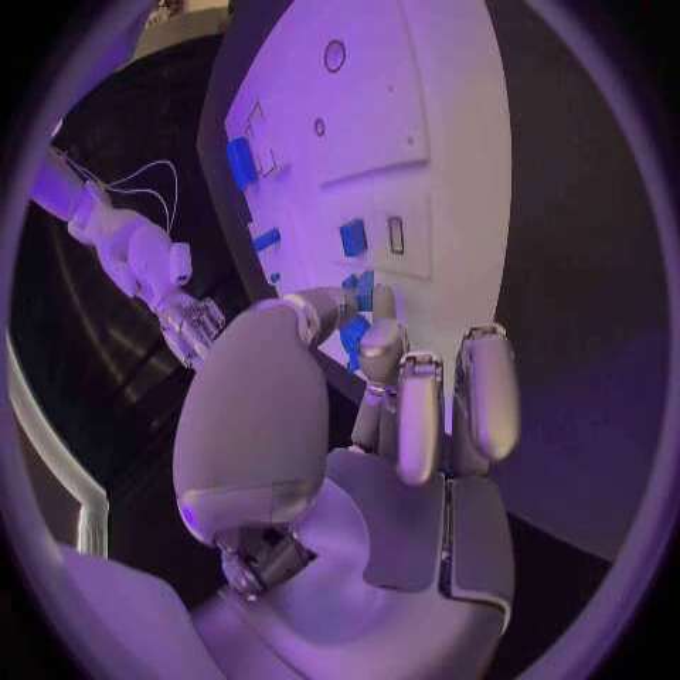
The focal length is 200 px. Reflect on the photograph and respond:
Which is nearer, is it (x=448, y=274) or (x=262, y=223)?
(x=448, y=274)

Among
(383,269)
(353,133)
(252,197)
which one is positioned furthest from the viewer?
(252,197)

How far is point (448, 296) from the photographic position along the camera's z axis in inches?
5.29

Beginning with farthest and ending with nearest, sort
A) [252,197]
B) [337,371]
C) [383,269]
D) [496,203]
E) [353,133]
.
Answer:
[337,371] > [252,197] > [383,269] > [353,133] > [496,203]

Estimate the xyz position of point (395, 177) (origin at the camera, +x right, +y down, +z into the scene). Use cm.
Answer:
(3.8, -9.3, 11.6)

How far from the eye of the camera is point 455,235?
109 millimetres

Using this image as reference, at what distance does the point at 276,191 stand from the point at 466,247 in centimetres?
22.6

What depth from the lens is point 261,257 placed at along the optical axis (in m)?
0.33

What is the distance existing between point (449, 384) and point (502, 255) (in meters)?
0.12

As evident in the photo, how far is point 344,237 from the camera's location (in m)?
0.15

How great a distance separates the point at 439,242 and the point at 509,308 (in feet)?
0.20

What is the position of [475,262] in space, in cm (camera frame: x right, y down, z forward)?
(9.0, -4.1, 10.7)

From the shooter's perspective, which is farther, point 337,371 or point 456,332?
point 337,371

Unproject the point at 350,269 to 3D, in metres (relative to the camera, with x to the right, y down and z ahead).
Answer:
(0.008, -0.058, 0.197)

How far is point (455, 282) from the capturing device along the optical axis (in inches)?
4.91

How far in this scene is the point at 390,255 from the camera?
14.8cm

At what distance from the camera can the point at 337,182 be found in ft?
0.49

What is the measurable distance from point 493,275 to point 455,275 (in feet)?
0.09

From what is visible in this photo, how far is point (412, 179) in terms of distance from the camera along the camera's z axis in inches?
4.28

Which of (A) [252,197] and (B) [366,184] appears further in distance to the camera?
(A) [252,197]

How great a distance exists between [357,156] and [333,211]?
0.179 ft

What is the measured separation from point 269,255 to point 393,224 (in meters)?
0.24

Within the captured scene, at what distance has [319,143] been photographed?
13.3cm
